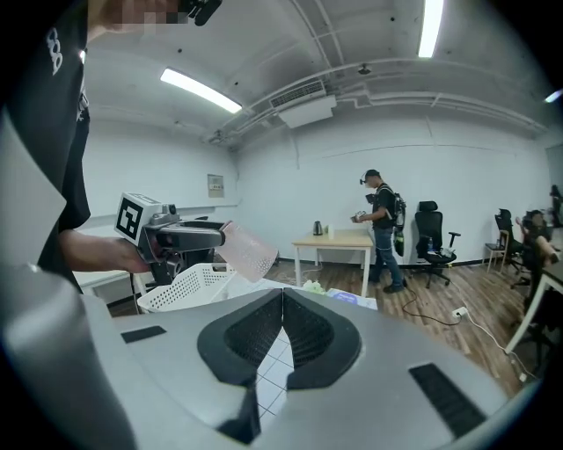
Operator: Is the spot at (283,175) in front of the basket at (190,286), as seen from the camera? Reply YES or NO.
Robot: NO
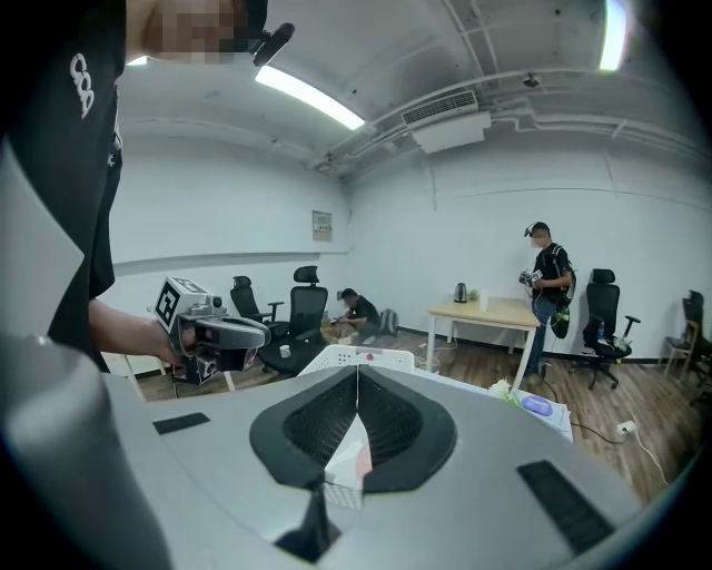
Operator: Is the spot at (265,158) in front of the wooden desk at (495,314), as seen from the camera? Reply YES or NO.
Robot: NO
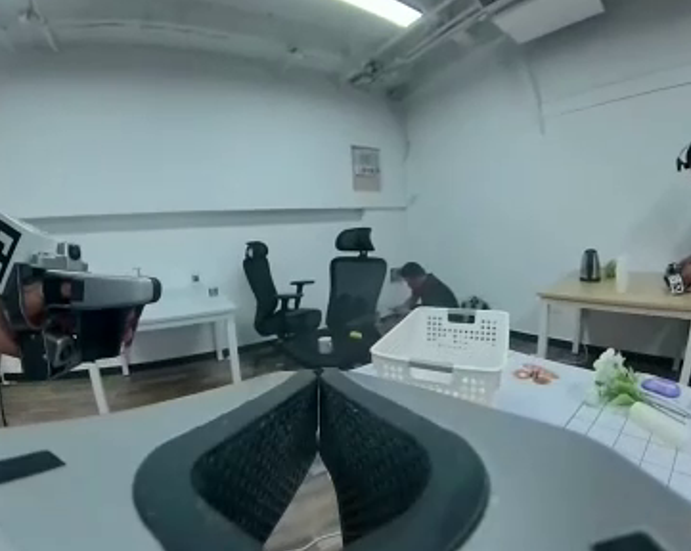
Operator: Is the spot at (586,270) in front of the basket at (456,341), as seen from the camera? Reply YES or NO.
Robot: NO
